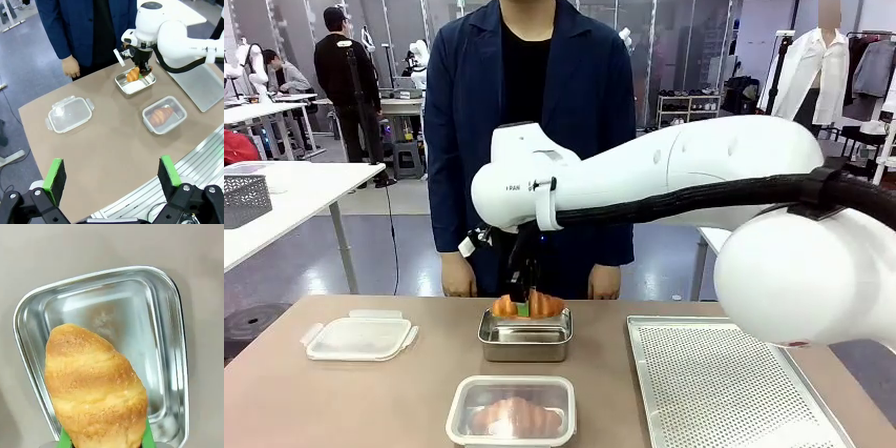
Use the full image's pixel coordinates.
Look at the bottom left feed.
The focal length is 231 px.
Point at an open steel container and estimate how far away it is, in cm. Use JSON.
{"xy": [150, 327], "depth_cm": 21.9}
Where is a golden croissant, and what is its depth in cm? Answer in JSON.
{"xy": [95, 404], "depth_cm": 10.3}
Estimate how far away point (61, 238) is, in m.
0.188
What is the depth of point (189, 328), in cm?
22.5
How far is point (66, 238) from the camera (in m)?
0.188
